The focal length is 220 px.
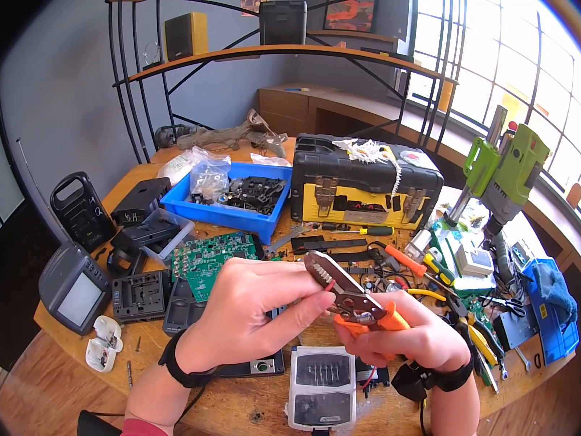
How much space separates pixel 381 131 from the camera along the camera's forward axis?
1139 millimetres

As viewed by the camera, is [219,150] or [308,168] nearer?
[308,168]

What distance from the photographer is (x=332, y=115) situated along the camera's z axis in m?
1.42

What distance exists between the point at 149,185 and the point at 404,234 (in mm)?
734

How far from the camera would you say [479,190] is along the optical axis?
1.209 feet

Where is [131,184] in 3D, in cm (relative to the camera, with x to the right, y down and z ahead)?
(-60.5, -14.4, 69.4)

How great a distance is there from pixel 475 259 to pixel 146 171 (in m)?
1.12

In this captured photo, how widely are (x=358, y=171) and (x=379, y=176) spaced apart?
0.05 m

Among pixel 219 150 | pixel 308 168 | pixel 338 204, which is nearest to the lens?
pixel 308 168

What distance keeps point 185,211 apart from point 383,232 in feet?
1.57

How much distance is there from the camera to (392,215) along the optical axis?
1.648 ft

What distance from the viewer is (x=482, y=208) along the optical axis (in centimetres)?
57.7

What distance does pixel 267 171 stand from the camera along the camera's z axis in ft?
1.97

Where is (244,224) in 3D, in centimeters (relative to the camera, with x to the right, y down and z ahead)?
(-9.7, 1.2, 46.5)

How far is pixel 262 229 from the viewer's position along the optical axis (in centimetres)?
45.6

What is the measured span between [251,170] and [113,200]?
0.52 meters

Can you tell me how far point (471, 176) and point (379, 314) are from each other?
0.47m

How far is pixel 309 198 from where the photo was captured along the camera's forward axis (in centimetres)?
49.4

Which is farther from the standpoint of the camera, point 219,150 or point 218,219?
point 219,150

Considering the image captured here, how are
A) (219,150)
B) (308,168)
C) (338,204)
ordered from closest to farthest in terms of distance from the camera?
(308,168) < (338,204) < (219,150)

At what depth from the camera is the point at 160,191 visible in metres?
0.57

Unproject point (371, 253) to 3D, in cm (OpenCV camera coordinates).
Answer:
(18.0, 7.7, 47.0)

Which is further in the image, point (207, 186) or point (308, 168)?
point (207, 186)
